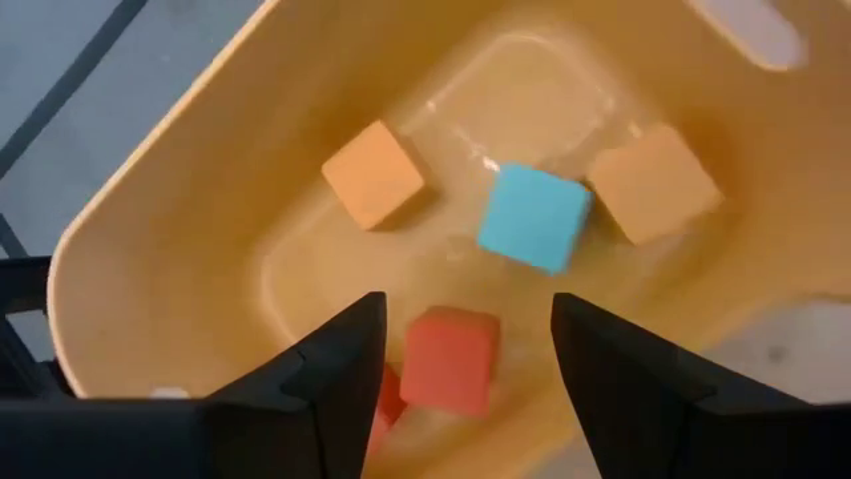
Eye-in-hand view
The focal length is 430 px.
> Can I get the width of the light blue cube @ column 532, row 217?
1.2 inches.
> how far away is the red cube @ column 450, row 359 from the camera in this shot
5.8 inches.
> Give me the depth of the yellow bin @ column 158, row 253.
6.0 inches.
